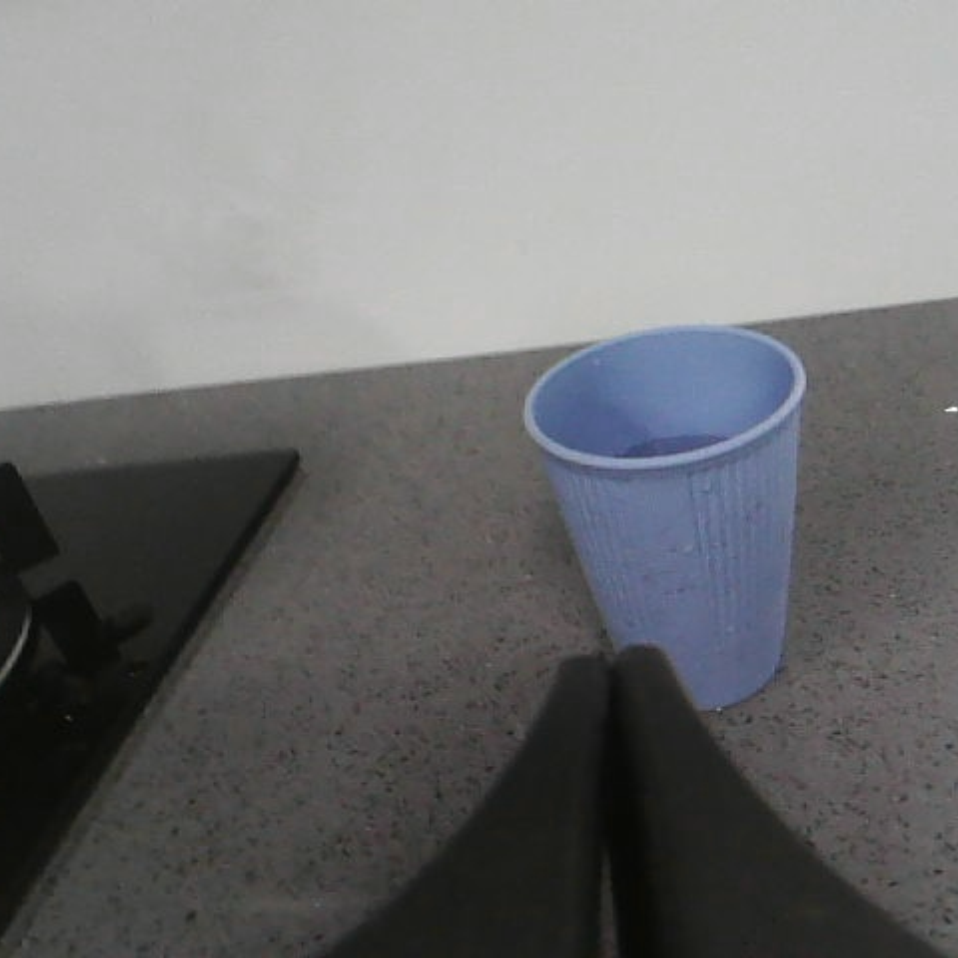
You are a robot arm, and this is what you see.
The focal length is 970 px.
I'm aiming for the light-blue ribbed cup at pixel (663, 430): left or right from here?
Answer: right
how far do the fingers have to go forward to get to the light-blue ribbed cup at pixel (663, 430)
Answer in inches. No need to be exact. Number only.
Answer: 8
